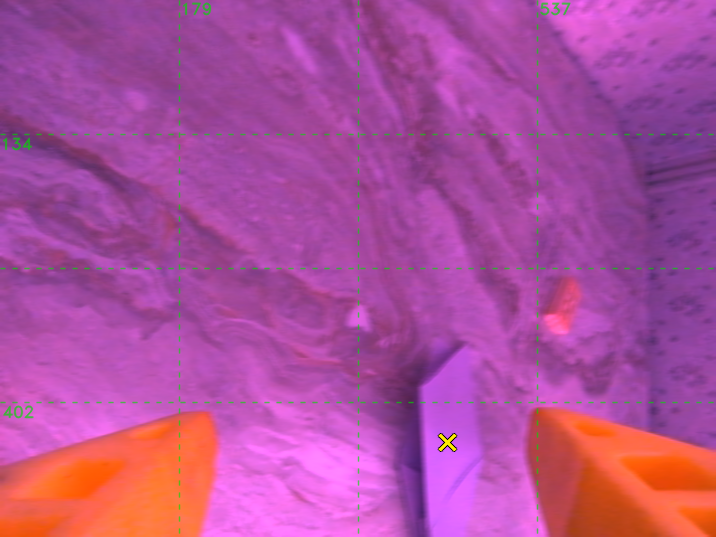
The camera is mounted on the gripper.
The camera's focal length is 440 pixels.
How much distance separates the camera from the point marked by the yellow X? 33.0 centimeters
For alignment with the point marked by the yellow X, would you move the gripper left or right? right
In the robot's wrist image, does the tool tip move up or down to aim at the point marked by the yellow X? down
